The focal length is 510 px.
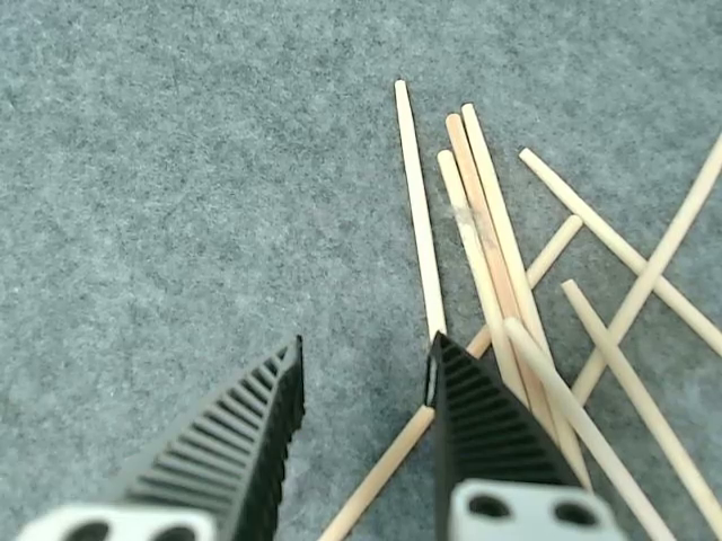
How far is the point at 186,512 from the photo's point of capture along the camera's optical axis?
75 mm

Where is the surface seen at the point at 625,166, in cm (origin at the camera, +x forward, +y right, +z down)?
(19.3, 10.2, -3.8)

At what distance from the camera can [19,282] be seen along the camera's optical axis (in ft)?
0.571

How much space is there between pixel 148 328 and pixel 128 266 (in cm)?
2.3

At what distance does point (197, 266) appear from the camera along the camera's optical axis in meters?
0.175

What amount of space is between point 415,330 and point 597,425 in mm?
67

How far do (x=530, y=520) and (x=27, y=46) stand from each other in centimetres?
22.5

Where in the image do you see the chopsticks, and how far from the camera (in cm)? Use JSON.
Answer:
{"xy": [485, 237], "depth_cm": 17.9}

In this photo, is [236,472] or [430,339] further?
[430,339]

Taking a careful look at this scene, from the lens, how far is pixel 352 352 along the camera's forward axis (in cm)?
17.3

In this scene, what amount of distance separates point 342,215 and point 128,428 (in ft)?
0.327

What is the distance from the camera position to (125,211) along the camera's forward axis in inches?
7.11

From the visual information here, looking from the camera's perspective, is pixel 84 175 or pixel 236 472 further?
pixel 84 175

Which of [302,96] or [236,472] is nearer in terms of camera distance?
[236,472]

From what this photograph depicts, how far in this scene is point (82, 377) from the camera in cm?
16.8

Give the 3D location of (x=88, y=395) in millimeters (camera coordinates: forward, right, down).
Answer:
(167, -86, 41)

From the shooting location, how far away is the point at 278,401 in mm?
105

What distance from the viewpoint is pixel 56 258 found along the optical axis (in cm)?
17.6
